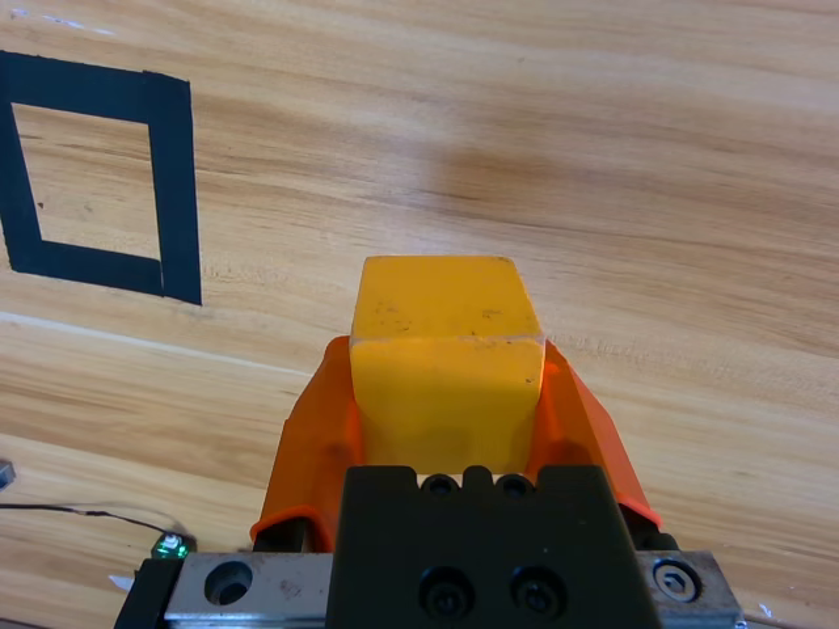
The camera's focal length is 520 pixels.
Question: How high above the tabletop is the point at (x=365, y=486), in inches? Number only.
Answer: 6.1

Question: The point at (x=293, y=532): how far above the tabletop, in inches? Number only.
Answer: 6.1

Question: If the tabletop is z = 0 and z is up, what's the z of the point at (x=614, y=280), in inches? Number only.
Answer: 0.0

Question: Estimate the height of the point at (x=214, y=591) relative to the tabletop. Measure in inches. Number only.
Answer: 6.6

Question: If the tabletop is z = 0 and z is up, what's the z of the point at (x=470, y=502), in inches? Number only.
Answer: 6.2

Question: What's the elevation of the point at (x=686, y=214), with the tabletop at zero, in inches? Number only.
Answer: 0.0

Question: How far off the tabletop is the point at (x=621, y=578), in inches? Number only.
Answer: 6.6

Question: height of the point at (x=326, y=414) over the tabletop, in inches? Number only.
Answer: 5.0

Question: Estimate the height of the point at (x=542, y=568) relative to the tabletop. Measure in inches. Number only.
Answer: 6.6

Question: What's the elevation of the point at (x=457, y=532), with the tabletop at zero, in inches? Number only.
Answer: 6.4

